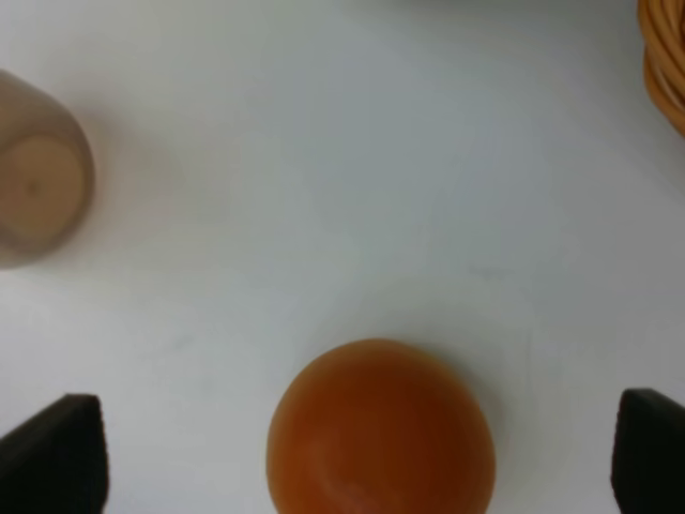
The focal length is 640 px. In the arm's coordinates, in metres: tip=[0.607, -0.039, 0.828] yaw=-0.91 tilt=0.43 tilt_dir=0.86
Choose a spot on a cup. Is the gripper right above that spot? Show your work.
Cup: at (37, 183)
Going straight down, the gripper lands at: (379, 376)
Offset right in the picture ≈ -0.103 m
Offset up in the picture ≈ 0.057 m
Picture right, in the arm's axes = (cos(yaw), sin(yaw)) = (cos(-0.91), sin(-0.91)) = (0.614, -0.790)
Picture up, in the arm's axes = (-sin(yaw), cos(yaw)) = (0.790, 0.614)
Move = offset right × picture right + offset up × picture up = -0.103 × (0.614, -0.790) + 0.057 × (0.790, 0.614) = (-0.018, 0.116) m
Goal = tip + move = (0.607, -0.039) + (-0.018, 0.116) = (0.589, 0.077) m
Distance to move = √((-0.018)² + 0.116²) = 0.117 m
Lined up (within 0.02 m)? 0.117 ≥ 0.02, so no
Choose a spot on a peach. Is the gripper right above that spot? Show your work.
Peach: at (380, 427)
Going straight down, the gripper lands at: (379, 376)
Offset right in the picture ≈ -0.001 m
Offset up in the picture ≈ -0.012 m
Picture right, in the arm's axes = (cos(yaw), sin(yaw)) = (cos(-0.91), sin(-0.91)) = (0.614, -0.790)
Picture up, in the arm's axes = (-sin(yaw), cos(yaw)) = (0.790, 0.614)
Move = offset right × picture right + offset up × picture up = -0.001 × (0.614, -0.790) + (-0.012) × (0.790, 0.614) = (-0.010, -0.007) m
Goal = tip + move = (0.607, -0.039) + (-0.010, -0.007) = (0.597, -0.046) m
Distance to move = √((-0.010)² + (-0.007)²) = 0.012 m
Lined up (within 0.02 m)? 0.012 < 0.02, so yes
